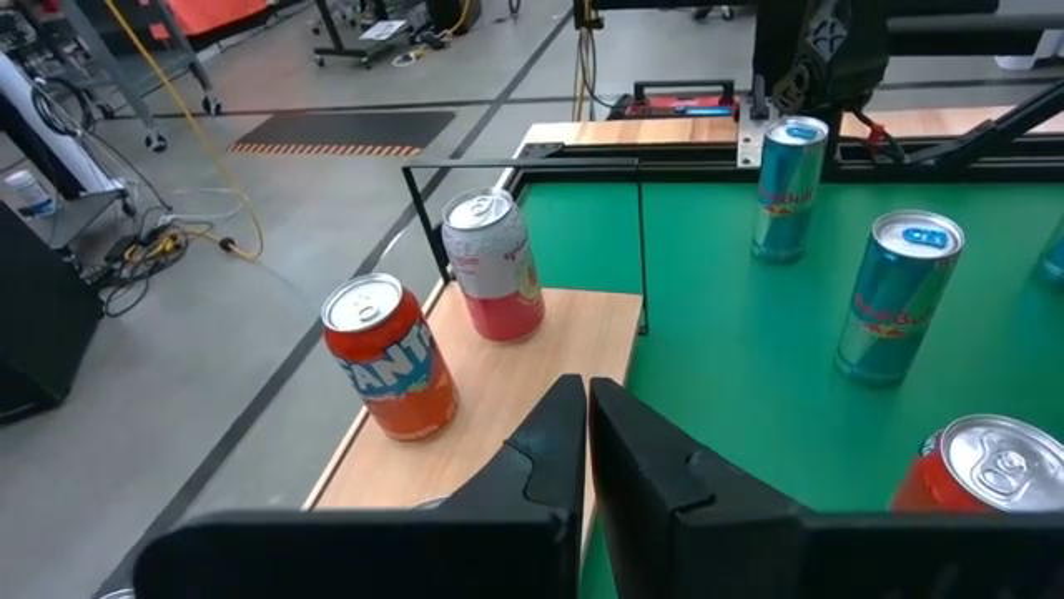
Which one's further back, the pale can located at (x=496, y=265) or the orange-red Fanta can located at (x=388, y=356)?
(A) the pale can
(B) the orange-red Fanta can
A

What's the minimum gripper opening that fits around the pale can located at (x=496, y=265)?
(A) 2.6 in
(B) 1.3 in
A

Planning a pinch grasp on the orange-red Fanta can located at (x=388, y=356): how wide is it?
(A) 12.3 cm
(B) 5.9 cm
B

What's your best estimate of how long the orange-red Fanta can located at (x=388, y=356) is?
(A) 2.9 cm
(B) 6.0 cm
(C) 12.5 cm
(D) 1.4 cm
C

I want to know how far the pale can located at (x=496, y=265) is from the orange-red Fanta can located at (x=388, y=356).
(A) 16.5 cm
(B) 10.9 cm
B

